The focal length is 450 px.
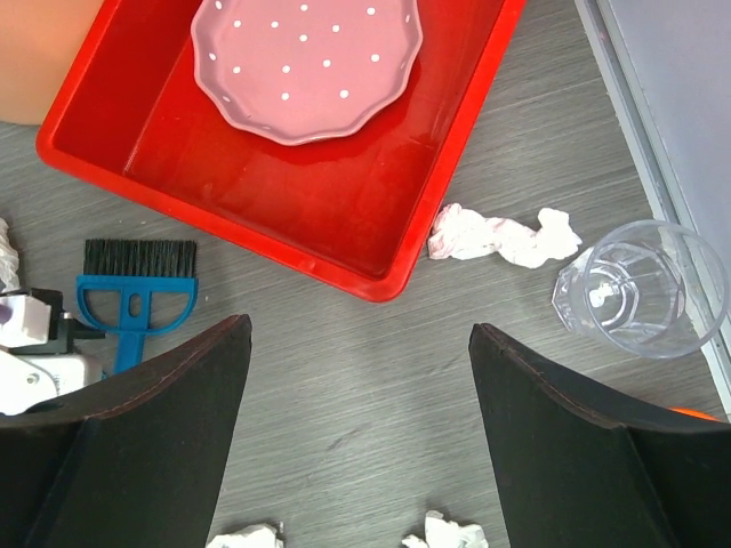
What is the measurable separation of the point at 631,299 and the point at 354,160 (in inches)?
9.69

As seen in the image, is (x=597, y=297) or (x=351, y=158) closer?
(x=597, y=297)

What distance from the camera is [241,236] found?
0.30 m

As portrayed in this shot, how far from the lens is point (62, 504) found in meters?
0.06

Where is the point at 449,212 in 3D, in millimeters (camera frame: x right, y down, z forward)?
(65, -48, 352)

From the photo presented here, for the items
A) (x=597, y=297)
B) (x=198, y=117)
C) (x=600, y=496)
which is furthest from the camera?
(x=198, y=117)

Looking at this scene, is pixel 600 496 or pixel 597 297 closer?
pixel 600 496

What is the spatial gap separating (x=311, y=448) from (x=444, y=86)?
319 mm

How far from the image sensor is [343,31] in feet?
1.25

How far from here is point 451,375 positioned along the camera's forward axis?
354 millimetres

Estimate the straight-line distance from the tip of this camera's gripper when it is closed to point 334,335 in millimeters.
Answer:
220

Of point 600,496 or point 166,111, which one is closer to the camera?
point 600,496

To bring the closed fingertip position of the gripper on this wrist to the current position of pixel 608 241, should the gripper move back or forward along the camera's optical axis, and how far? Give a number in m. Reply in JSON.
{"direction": "forward", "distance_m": 0.134}

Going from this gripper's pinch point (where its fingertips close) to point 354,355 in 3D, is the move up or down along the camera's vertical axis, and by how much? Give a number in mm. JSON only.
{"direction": "down", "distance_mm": 48}

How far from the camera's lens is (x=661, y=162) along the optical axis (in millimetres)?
405

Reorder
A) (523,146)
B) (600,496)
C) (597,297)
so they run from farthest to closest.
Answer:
(523,146), (597,297), (600,496)

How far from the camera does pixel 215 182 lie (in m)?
0.39

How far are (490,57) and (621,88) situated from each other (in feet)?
0.50

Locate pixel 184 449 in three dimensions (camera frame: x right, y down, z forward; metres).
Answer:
(-0.040, 0.039, 0.097)

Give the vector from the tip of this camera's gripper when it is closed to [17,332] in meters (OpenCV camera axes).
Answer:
(-0.142, 0.006, 0.033)

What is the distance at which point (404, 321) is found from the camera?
362 millimetres

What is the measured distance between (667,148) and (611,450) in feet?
1.43

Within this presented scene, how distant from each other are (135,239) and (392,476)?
0.30 metres

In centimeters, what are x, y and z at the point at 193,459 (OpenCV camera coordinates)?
(-4.0, 4.3, 10.2)

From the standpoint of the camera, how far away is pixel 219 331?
12.8cm

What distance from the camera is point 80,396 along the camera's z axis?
82 mm

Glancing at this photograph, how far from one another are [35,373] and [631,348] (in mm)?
319
